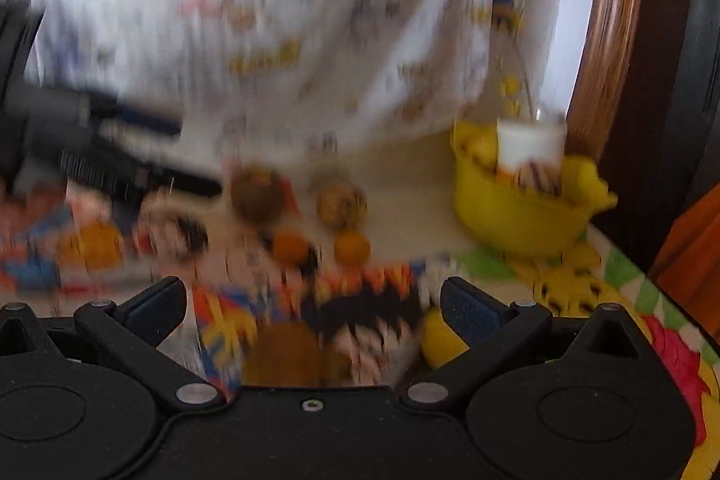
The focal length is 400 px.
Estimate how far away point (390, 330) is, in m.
0.30
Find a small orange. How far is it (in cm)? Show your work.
Location: (351, 246)
Opposite edges: (334, 248), (371, 248)
Size in the image = 371 − 334 = 37 px
Real size ≈ 3.5 cm
Depth = focal length × real size / size in the image = 400 × 3.5 / 37 = 37.8 cm
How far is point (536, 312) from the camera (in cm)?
7.9
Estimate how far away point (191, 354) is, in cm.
25.6
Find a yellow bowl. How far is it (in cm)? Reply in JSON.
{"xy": [532, 225], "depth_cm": 35.6}
